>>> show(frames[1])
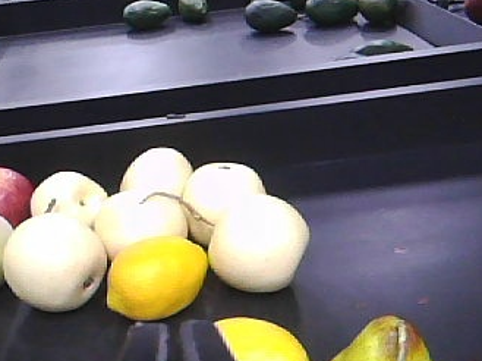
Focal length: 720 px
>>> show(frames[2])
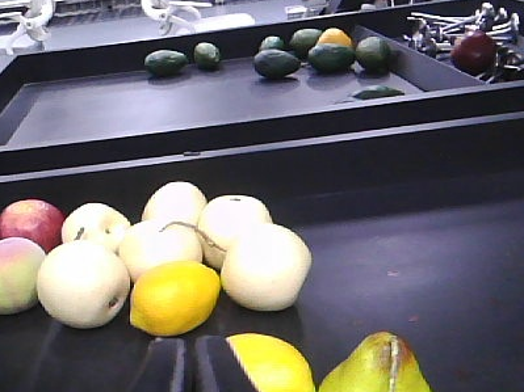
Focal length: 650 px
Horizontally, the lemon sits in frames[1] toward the left.
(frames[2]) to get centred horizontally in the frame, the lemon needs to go right.
